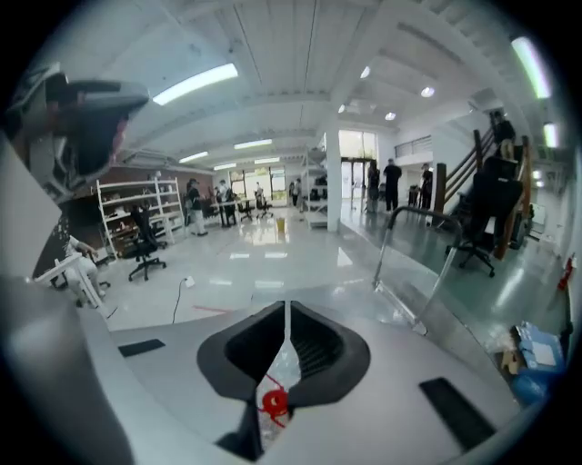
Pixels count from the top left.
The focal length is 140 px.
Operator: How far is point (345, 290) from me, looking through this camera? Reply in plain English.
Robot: Maybe 0.98 m.
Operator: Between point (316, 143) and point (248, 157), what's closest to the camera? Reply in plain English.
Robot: Point (316, 143) is nearer.
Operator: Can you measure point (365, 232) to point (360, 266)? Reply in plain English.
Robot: About 0.66 m.
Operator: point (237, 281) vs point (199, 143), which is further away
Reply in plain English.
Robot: Point (199, 143), it's more distant.
